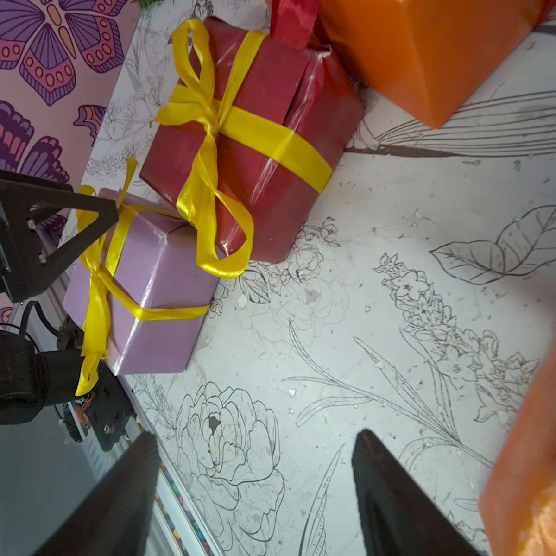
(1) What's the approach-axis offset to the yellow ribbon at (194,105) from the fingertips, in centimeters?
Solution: 20.5
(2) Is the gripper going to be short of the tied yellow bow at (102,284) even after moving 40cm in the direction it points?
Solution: no
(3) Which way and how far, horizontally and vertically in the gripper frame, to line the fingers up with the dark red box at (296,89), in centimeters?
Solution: 2.5 to the right / 9.6 up
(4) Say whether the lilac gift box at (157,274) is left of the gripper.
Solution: yes
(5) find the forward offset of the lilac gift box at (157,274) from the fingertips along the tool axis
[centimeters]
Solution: 16.7
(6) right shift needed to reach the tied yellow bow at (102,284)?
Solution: no
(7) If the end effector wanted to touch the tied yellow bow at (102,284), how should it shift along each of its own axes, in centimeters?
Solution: 14.4 to the left / 5.3 down / 19.3 forward
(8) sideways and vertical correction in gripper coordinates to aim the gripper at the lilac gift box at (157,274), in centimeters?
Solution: 8.1 to the left / 2.9 down
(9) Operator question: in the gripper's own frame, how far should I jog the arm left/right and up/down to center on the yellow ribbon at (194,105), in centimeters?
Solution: 4.7 to the left / 8.8 up
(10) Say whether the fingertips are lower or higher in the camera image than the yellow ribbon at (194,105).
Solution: lower
